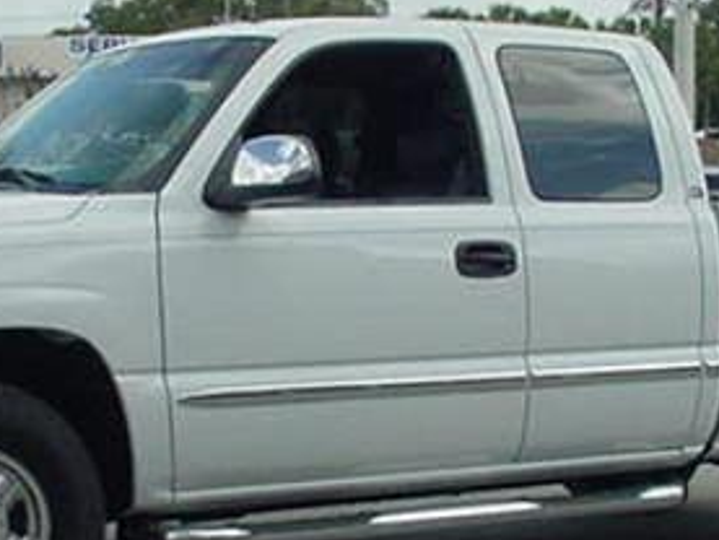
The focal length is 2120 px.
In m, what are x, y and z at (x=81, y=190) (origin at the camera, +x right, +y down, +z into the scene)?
(-0.92, -0.26, 7.07)

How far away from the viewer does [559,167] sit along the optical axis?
25.6 ft

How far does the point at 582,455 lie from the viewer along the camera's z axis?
7.78 meters

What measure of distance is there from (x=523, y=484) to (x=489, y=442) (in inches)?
13.2

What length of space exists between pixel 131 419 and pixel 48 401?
1.11ft

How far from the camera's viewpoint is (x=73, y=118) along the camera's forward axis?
25.2 ft

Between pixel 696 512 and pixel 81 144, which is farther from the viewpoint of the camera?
pixel 696 512

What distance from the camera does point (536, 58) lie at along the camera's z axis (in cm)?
793

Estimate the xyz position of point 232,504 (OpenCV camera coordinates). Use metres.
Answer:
(-0.43, 0.79, 7.16)

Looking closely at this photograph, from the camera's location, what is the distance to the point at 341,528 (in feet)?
23.7

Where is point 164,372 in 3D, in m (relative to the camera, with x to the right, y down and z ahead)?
(-0.63, 0.33, 6.90)

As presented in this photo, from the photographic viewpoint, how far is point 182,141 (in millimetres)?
7097

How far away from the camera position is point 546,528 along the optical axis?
967 cm

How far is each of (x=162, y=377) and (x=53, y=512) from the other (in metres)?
0.56

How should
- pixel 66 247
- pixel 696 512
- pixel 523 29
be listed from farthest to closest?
pixel 696 512
pixel 523 29
pixel 66 247

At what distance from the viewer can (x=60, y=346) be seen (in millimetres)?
6826

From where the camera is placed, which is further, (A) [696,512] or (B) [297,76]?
(A) [696,512]

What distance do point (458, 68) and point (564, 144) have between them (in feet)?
1.61

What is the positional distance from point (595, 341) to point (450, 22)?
130 cm

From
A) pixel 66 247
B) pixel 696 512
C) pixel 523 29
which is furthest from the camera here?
pixel 696 512

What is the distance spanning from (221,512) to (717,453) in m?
2.08

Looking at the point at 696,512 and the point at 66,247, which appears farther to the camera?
the point at 696,512

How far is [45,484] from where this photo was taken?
680 centimetres
